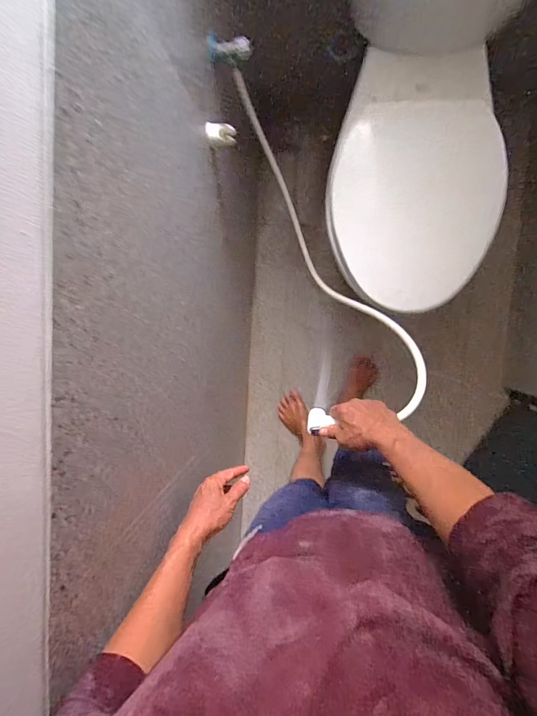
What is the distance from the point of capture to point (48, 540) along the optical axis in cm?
28.8

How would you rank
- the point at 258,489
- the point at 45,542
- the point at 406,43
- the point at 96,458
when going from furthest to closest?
the point at 258,489, the point at 406,43, the point at 96,458, the point at 45,542

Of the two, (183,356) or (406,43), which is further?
(406,43)

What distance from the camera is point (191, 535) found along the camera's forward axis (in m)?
0.458

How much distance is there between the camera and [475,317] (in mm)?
1034

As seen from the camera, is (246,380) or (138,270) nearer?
(138,270)

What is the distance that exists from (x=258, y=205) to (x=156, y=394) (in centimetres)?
73.5

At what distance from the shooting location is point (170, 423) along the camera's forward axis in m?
0.507

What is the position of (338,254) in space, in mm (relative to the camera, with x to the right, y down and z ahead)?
(152, -226, 773)

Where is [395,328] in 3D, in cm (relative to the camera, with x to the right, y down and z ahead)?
(23.4, -5.4, 65.5)

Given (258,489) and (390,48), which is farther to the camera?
(258,489)

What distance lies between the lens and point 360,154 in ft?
2.525

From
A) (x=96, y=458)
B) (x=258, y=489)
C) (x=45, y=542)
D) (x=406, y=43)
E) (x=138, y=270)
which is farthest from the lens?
(x=258, y=489)

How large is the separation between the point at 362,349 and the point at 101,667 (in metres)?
0.911

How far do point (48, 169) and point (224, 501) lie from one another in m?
0.439

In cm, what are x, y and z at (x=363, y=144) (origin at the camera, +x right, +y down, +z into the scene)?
(20.4, -45.5, 76.0)

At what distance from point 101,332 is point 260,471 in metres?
0.889

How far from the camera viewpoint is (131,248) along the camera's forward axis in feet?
1.232

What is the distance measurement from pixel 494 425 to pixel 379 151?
80.1 centimetres

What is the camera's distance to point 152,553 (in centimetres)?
48.8

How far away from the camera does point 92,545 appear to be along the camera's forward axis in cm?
34.9

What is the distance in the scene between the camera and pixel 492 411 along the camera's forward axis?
3.368 feet

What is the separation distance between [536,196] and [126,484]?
1040 millimetres
